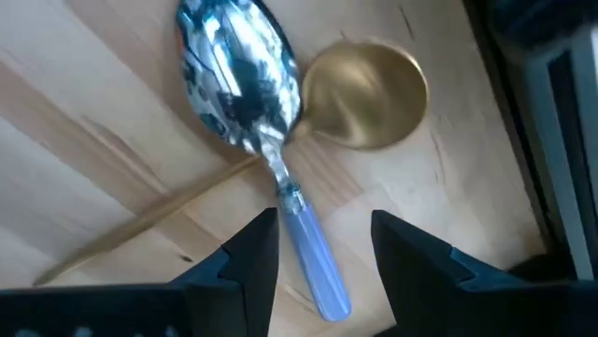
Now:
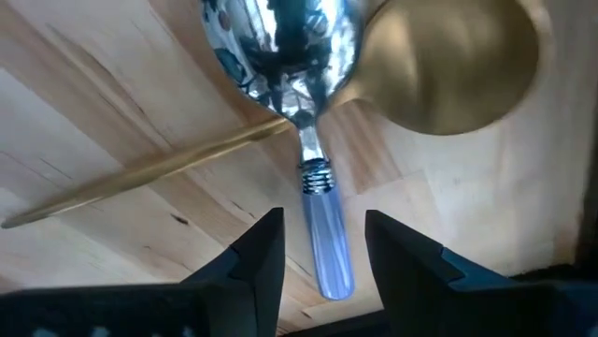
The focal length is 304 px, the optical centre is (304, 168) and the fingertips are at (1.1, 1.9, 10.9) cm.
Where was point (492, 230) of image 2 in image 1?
[460, 231]
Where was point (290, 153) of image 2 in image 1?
[267, 185]
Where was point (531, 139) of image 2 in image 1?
[459, 146]
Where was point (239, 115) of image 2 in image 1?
[223, 159]
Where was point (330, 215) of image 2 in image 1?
[311, 234]
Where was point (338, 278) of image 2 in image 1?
[334, 299]
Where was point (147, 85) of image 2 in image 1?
[152, 147]
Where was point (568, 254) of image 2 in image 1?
[538, 244]
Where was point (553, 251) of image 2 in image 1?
[523, 243]
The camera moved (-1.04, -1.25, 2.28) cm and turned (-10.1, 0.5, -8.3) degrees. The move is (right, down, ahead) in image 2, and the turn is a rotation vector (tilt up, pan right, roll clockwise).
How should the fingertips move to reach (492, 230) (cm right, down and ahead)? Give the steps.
In image 1: (460, 231)
Lens distortion: small
Corrected for the turn = (460, 231) rotated by (10.1, -0.5, 8.3) degrees = (446, 197)
Disparity in x = 446 - 492 = -46 px
Pixels from centre = 446 - 304 = 142 px
Depth = (focal length * move right - pixels from centre * move ahead) / disparity = (304 * (-1.04) - 142 * 2.28) / (-46) = (-316.16 - 323.76) / (-46) = -639.92 / (-46) = 13.9 cm
Right of the camera = (x - centre x) * depth / focal length = (492 - 304) * 13.9 / 304 = 8.6 cm
Down from the camera = (y - centre y) * depth / focal length = (230 - 168) * 13.9 / 304 = 2.8 cm
Offset = (right, down, depth) - fingertips = (8.6, 2.8, 13.9) - (1.1, 1.9, 10.9) = (7.5, 0.9, 3.0) cm
If I closed now, would that point be between the fingertips? no
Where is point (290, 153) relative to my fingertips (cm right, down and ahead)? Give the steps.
In image 1: (267, 185)
Lens distortion: small
Corrected for the turn = (267, 185) rotated by (10.1, -0.5, 8.3) degrees = (266, 126)
Disparity in y = 126 - 153 = -27 px
Pixels from centre = 126 - 168 = -42 px
Depth = (focal length * move down - pixels from centre * move ahead) / disparity = (304 * (-1.25) - (-42) * 2.28) / (-27) = (-380 - (-95.76)) / (-27) = -284.24 / (-27) = 10.5 cm
Right of the camera = (x - centre x) * depth / focal length = (290 - 304) * 10.5 / 304 = -0.5 cm
Down from the camera = (y - centre y) * depth / focal length = (153 - 168) * 10.5 / 304 = -0.5 cm
Offset = (right, down, depth) - fingertips = (-0.5, -0.5, 10.5) - (1.1, 1.9, 10.9) = (-1.6, -2.4, -0.4) cm
If I closed now, would that point be between the fingertips? no
